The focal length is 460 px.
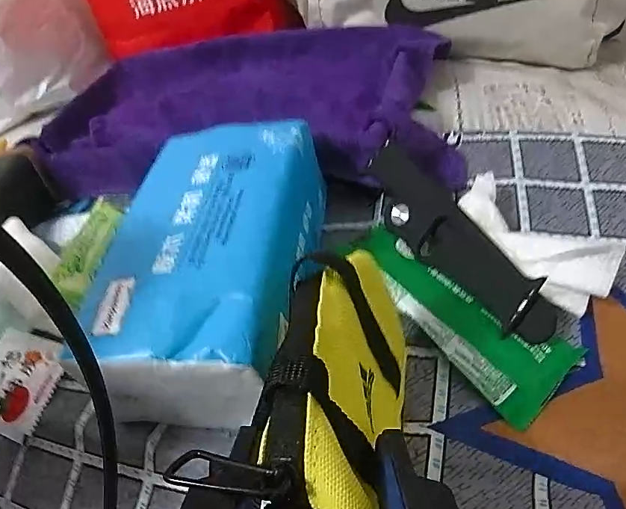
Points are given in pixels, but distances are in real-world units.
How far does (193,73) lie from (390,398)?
417mm

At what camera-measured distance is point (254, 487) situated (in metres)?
0.09

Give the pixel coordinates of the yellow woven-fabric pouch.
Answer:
(355, 410)

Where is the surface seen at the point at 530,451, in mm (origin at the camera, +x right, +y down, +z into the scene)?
(93, 81, 167)

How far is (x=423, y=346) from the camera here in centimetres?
21.3

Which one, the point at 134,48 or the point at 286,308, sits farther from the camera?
the point at 134,48

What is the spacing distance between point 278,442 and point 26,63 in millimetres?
566

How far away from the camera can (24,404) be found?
226 mm

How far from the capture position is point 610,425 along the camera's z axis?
167mm

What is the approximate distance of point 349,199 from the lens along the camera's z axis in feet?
0.94

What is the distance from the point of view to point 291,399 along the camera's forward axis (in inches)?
4.48

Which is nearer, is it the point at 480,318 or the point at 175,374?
the point at 175,374

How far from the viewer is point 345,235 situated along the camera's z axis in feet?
0.89

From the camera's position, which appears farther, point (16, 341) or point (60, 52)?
point (60, 52)

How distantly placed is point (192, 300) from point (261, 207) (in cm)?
5.7

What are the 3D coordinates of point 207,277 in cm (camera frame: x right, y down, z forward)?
(-4.4, 0.9, 18.9)

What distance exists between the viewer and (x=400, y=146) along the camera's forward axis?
26.4cm

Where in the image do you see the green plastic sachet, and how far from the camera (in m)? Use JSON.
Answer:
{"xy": [491, 351], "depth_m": 0.198}

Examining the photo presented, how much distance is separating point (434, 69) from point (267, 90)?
15.2 cm

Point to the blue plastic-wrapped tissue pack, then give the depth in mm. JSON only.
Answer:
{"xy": [211, 265], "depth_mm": 193}
